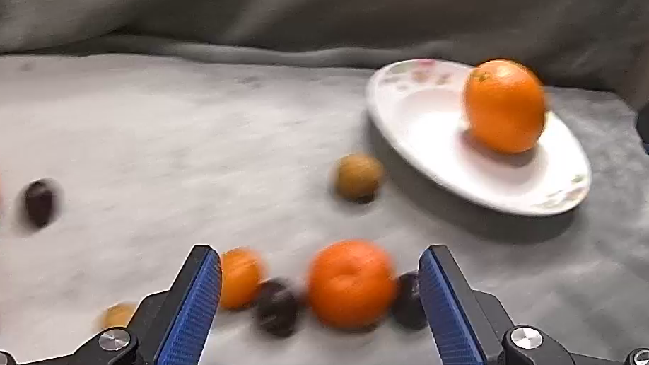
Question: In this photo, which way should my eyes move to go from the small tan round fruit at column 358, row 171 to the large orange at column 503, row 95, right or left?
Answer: right

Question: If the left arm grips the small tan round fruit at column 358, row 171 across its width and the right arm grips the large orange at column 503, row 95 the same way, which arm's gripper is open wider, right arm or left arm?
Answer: right arm

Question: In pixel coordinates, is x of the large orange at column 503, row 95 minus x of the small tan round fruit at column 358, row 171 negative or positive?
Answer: positive

